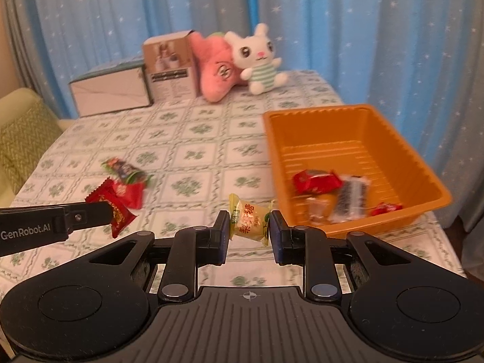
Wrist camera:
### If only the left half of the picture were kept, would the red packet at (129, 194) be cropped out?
no

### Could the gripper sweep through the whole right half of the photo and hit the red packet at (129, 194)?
no

